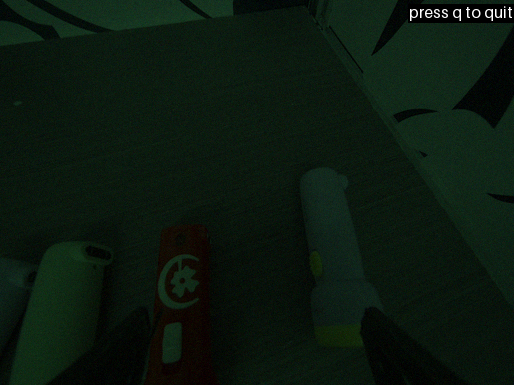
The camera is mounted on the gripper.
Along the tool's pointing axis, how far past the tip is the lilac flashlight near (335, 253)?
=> The lilac flashlight near (335, 253): 5.7 cm.
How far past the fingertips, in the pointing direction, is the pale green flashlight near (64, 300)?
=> Something like 3.0 cm.
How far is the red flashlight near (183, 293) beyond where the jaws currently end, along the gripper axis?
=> The red flashlight near (183, 293): 3.2 cm.
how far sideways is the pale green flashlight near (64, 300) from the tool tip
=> Approximately 12.5 cm left.
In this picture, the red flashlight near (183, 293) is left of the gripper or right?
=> From what I can see, left.
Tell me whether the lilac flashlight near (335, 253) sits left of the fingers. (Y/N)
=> N
